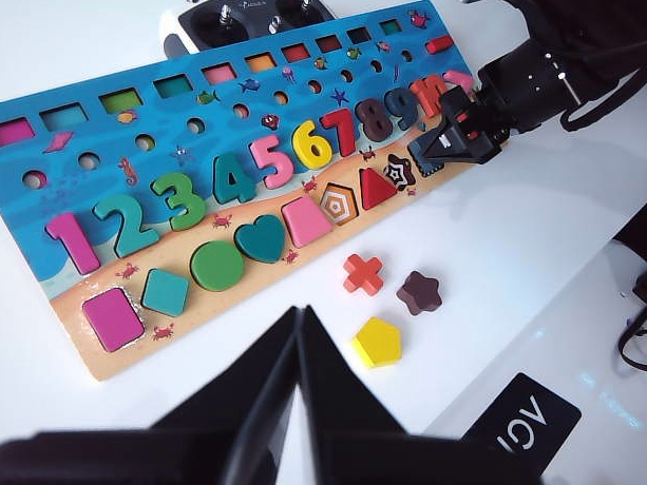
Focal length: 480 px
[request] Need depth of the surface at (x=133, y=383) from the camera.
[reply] Approximately 28.4 centimetres.
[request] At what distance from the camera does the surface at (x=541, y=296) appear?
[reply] Maybe 41.1 centimetres.
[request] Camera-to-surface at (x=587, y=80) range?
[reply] Looks like 32.6 centimetres.
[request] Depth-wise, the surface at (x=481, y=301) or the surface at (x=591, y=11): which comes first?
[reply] The surface at (x=591, y=11) is in front.
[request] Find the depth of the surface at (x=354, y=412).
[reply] I'd say 7.0 centimetres.
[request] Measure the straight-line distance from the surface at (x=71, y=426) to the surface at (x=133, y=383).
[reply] approx 3.7 centimetres
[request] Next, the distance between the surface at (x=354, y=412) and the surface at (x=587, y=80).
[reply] About 33.8 centimetres, straight-line.
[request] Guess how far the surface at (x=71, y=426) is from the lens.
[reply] Maybe 26.3 centimetres.
